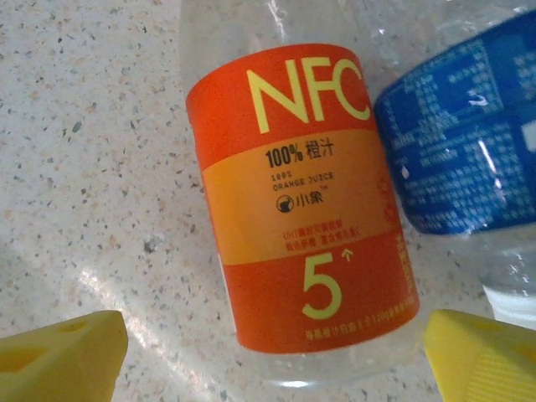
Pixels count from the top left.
1. A gripper heading camera-right to come level with the blue-labelled bottle at <460, 151> halts here. Which error is this, overshot or stopped short?
[A] overshot
[B] stopped short
B
2. Moving the orange-labelled juice bottle at <301, 202> only sideways to close the gap with the blue-labelled bottle at <460, 151>, does it go left or right?
[A] left
[B] right
B
